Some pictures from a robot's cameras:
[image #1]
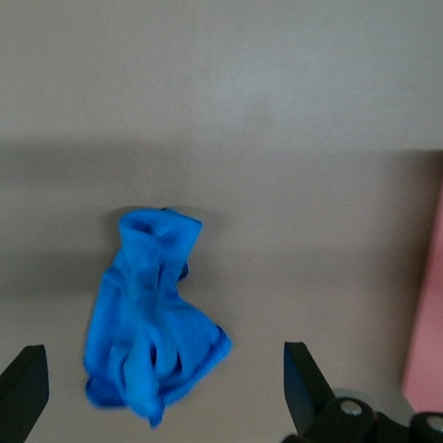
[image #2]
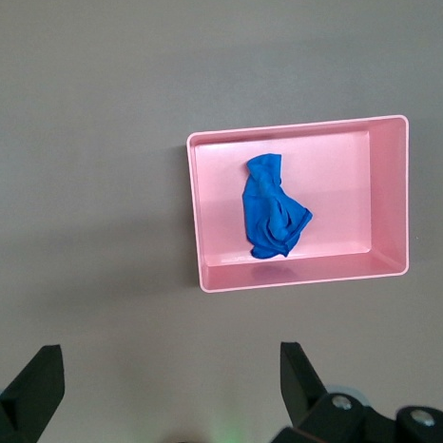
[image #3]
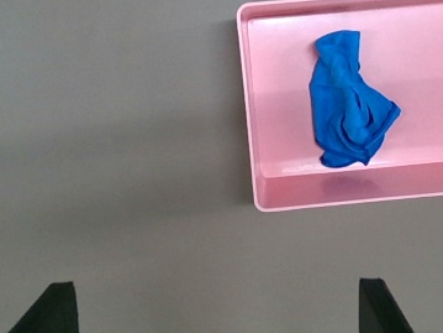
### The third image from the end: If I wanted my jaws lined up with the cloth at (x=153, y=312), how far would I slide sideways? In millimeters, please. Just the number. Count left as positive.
13

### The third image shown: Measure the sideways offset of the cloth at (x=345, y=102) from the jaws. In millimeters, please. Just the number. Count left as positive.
-130

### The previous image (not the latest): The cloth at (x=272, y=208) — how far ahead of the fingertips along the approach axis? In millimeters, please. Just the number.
419

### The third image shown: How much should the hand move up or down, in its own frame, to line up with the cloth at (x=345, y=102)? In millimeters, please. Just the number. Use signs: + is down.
-26

